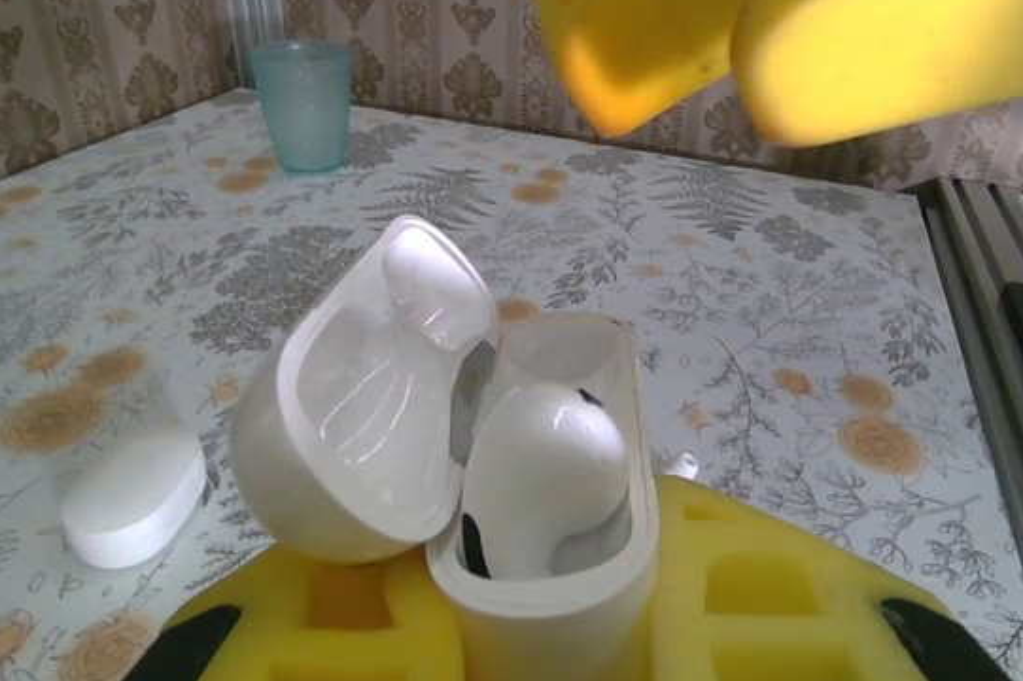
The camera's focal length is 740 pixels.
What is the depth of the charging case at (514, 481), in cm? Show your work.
Actual size ≈ 3.9 cm
Opposite edges: (304, 316), (651, 589)
Apparent size = √((651 − 304)² + (589 − 316)²) = 442 px
Depth = focal length × actual size / apparent size = 740 × 3.9 / 442 = 6.5 cm
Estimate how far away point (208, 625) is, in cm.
5.9
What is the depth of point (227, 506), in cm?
30.8
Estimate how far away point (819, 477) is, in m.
0.339
